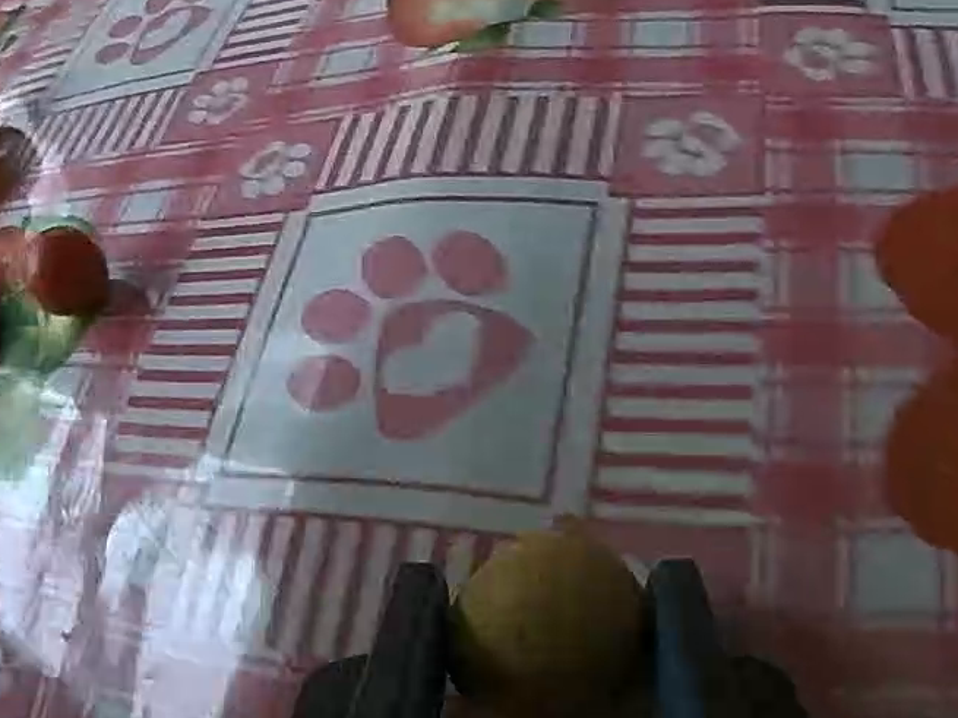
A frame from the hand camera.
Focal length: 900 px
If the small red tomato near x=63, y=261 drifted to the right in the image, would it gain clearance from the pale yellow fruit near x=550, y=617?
No.

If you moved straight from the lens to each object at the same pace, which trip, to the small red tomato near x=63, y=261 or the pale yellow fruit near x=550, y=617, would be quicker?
The pale yellow fruit.

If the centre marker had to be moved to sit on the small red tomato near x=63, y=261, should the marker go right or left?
Left.

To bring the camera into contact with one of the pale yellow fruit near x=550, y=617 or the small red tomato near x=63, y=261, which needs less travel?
The pale yellow fruit.

